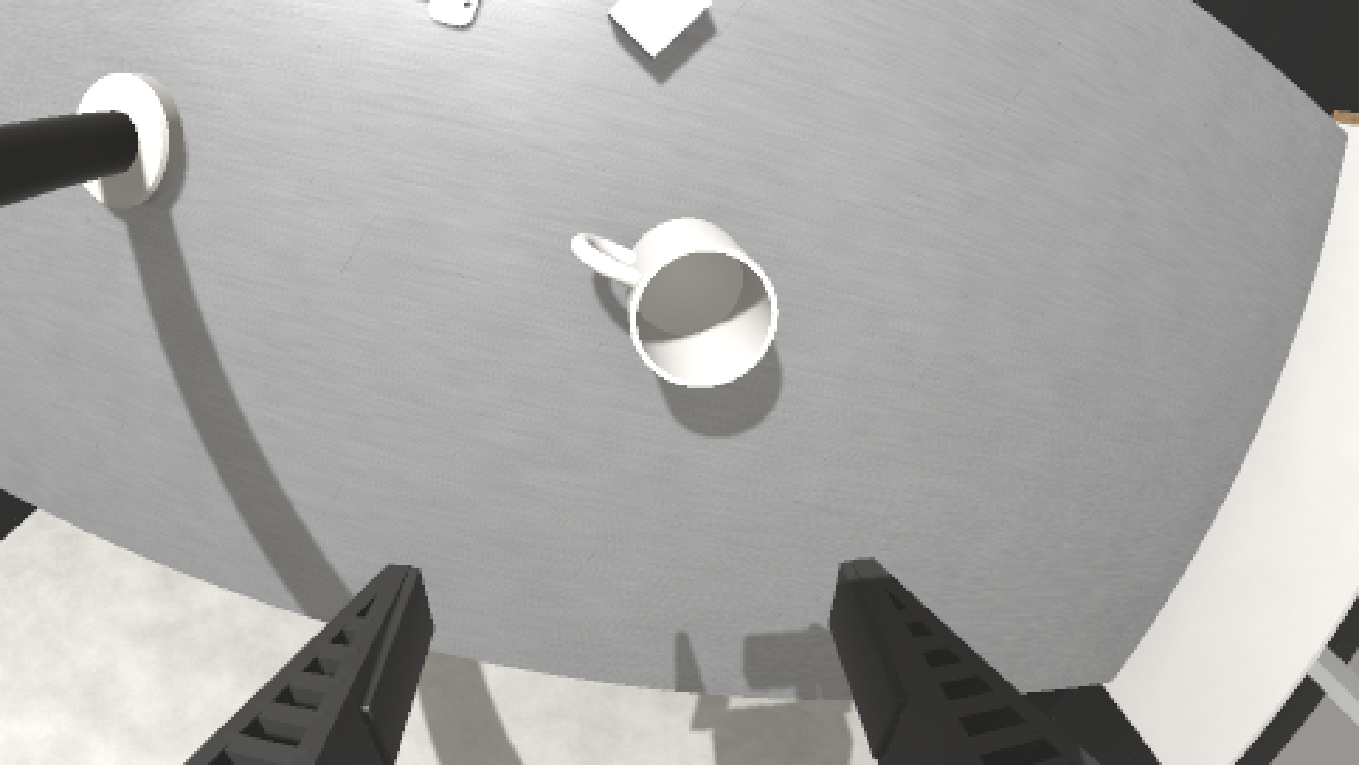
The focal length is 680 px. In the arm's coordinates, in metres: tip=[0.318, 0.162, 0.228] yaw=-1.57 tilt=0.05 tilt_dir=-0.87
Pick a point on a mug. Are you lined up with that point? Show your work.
Mug: pixel (690, 299)
Where the gripper would land: (608, 257)
Gap right in the picture ≈ 0.049 m
Gap up in the picture ≈ -0.027 m
Picture right, in the arm's axes = (cos(yaw), sin(yaw)) = (cos(-1.57), sin(-1.57)) = (0.001, -1.000)
Picture up, in the arm's axes = (-sin(yaw), cos(yaw)) = (1.000, 0.001)
Move = gap right · picture right + gap up · picture up = 0.049 · (0.001, -1.000) + (-0.027) · (1.000, 0.001) = (-0.027, -0.049) m
Target = tip + move = (0.318, 0.162) + (-0.027, -0.049) = (0.291, 0.113) m
Distance to move = √((-0.027)² + (-0.049)²) = 0.056 m
Lined up (within 0.02 m)? 0.056 ≥ 0.02, so no
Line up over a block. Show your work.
Block: pixel (659, 9)
Where the gripper would land: (608, 257)
Gap right in the picture ≈ 0.030 m
Gap up in the picture ≈ 0.141 m
Picture right, in the arm's axes = (cos(yaw), sin(yaw)) = (cos(-1.57), sin(-1.57)) = (0.001, -1.000)
Picture up, in the arm's axes = (-sin(yaw), cos(yaw)) = (1.000, 0.001)
Move = gap right · picture right + gap up · picture up = 0.030 · (0.001, -1.000) + 0.141 · (1.000, 0.001) = (0.141, -0.030) m
Target = tip + move = (0.318, 0.162) + (0.141, -0.030) = (0.459, 0.132) m
Distance to move = √(0.141² + (-0.030)²) = 0.144 m
Lined up to begin with (within 0.02 m)? 0.144 ≥ 0.02, so no
